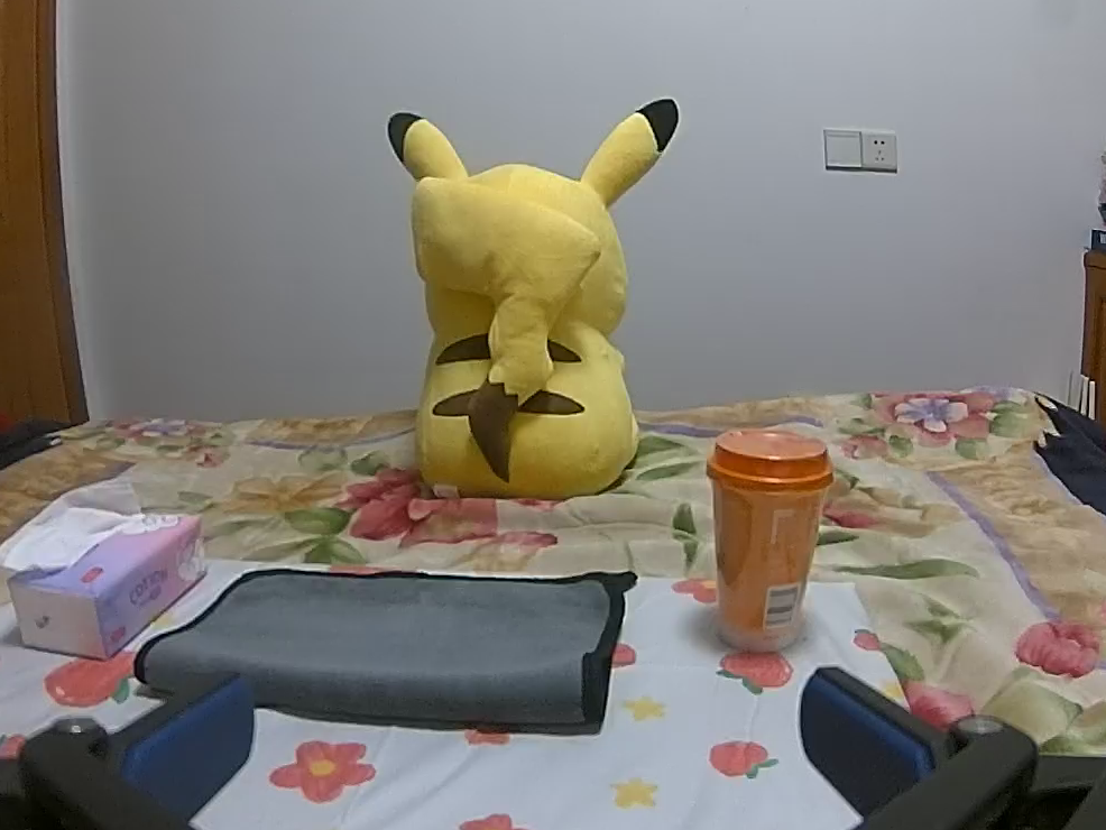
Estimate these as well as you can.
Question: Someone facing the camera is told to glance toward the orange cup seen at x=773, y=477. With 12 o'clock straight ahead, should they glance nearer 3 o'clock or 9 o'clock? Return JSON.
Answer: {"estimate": "9 o'clock"}

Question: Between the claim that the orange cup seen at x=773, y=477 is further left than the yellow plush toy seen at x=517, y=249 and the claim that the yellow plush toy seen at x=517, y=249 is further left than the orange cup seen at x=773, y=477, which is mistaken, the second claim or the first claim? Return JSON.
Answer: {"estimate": "the first claim"}

